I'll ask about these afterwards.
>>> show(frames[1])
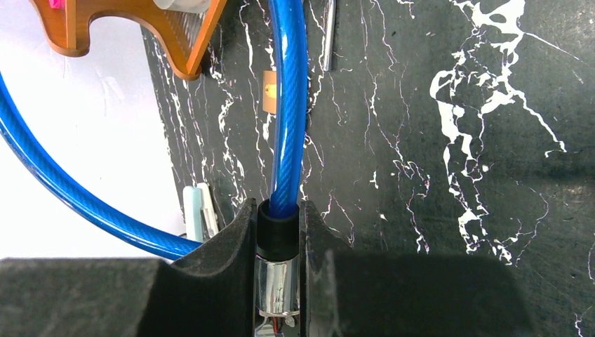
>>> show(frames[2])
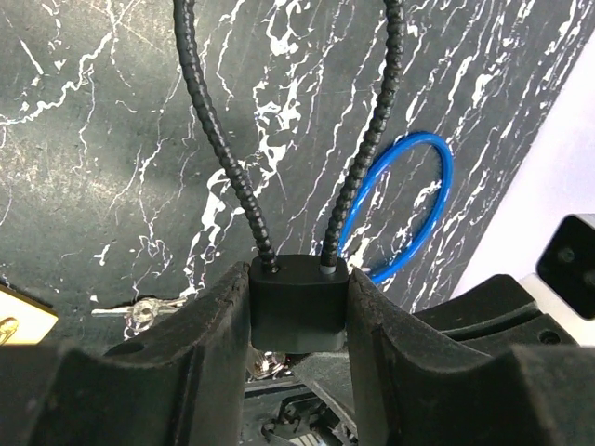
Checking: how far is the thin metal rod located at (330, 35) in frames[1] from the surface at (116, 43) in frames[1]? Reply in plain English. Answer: Straight-line distance, the thin metal rod located at (330, 35) in frames[1] to the surface at (116, 43) in frames[1]: 0.529 m.
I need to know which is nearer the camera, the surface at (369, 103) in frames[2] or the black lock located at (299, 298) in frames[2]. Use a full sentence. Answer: Of the surface at (369, 103) in frames[2] and the black lock located at (299, 298) in frames[2], the camera is closer to the black lock located at (299, 298) in frames[2].
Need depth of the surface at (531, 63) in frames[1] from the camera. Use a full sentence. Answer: From where the picture was taken, the surface at (531, 63) in frames[1] is about 0.178 m away.
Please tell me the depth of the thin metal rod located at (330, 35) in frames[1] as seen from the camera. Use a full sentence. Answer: The thin metal rod located at (330, 35) in frames[1] sits 0.275 m from the camera.
